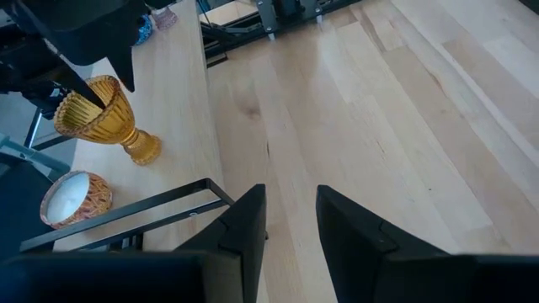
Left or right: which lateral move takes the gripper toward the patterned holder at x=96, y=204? left
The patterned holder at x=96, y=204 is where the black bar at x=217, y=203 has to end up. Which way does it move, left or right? left
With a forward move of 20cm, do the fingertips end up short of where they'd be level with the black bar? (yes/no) no
